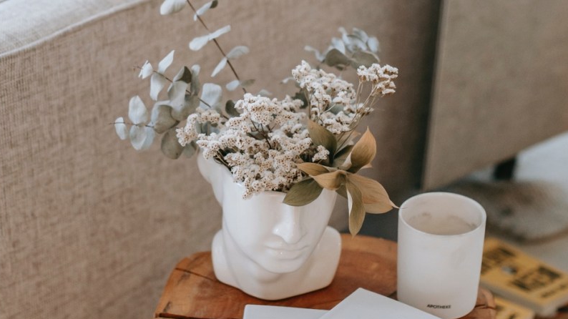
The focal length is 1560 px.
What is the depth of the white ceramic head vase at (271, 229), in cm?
187.3
